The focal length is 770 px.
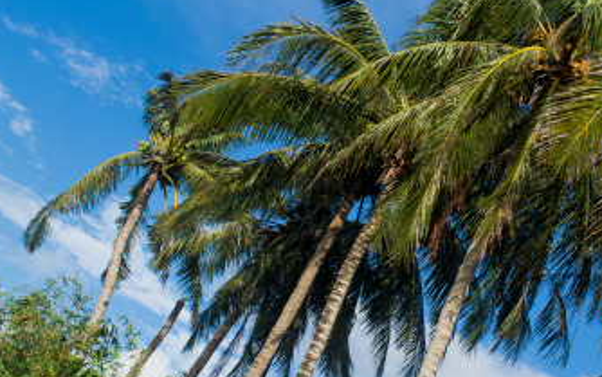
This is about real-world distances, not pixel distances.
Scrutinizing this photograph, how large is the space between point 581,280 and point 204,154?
13.1 meters

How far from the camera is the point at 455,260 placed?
657 inches

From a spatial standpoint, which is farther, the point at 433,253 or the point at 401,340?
the point at 401,340

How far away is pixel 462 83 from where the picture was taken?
10241 millimetres

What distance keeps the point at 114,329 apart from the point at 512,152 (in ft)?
23.7

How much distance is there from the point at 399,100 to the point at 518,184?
3.72 m

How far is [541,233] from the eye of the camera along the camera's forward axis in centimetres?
1152

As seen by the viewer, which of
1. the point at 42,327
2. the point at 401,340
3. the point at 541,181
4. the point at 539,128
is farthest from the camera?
the point at 401,340

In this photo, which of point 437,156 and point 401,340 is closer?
point 437,156

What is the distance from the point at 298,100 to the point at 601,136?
240 inches

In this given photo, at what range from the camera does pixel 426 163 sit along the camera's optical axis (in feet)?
34.6

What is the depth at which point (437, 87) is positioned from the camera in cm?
1212

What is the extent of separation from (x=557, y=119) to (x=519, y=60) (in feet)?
9.81

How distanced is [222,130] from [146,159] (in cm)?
998

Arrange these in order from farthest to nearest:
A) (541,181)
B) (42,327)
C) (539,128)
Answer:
(42,327)
(541,181)
(539,128)

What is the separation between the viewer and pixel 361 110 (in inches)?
518

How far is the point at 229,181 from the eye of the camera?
15215mm

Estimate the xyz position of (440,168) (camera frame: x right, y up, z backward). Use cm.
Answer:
(188, 27, -1017)

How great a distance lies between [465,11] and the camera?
13.1 m

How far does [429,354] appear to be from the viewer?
10.3 m

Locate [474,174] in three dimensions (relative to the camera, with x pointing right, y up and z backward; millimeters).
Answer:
(2780, 230, -12051)

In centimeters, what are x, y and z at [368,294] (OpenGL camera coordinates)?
(162, -252, -1823)
